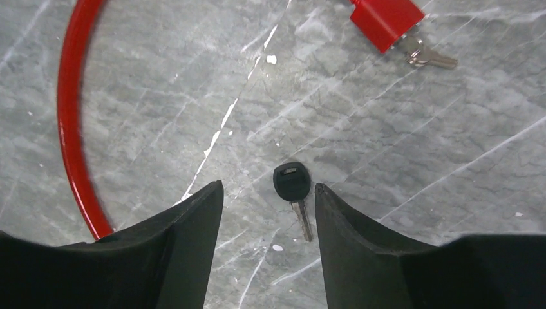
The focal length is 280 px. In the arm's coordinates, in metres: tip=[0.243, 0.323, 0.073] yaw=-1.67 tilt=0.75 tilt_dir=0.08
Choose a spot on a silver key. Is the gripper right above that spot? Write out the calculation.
Silver key: at (298, 205)
Where the gripper would land: (283, 168)
Error right in the image ≈ 0.010 m
Error up in the image ≈ -0.028 m
Image right, in the arm's axes = (cos(yaw), sin(yaw)) = (cos(-1.67), sin(-1.67)) = (-0.099, -0.995)
Image up, in the arm's axes = (-sin(yaw), cos(yaw)) = (0.995, -0.099)
Move = error right × image right + error up × image up = 0.010 × (-0.099, -0.995) + (-0.028) × (0.995, -0.099) = (-0.029, -0.007) m
New position = tip + move = (0.243, 0.323) + (-0.029, -0.007) = (0.214, 0.316) m
Length of the move = √((-0.029)² + (-0.007)²) = 0.030 m
Lined up (within 0.02 m)? 0.030 ≥ 0.02, so no
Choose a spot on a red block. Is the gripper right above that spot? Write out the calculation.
Red block: at (384, 17)
Where the gripper would land: (283, 168)
Error right in the image ≈ 0.061 m
Error up in the image ≈ 0.094 m
Image right, in the arm's axes = (cos(yaw), sin(yaw)) = (cos(-1.67), sin(-1.67)) = (-0.099, -0.995)
Image up, in the arm's axes = (-sin(yaw), cos(yaw)) = (0.995, -0.099)
Move = error right × image right + error up × image up = 0.061 × (-0.099, -0.995) + 0.094 × (0.995, -0.099) = (0.087, -0.070) m
New position = tip + move = (0.243, 0.323) + (0.087, -0.070) = (0.330, 0.253) m
Length of the move = √(0.087² + (-0.070)²) = 0.112 m
Lined up (within 0.02 m)? 0.112 ≥ 0.02, so no
